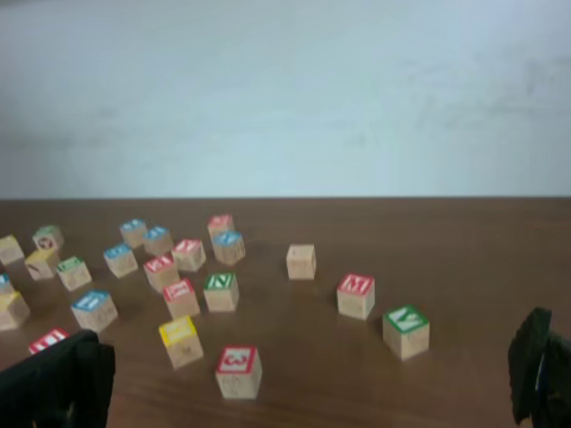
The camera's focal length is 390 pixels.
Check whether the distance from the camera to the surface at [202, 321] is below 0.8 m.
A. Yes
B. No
A
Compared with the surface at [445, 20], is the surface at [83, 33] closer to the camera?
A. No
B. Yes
A
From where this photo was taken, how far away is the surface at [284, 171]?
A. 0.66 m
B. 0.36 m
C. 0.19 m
A
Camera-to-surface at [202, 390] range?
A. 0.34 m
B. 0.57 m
A
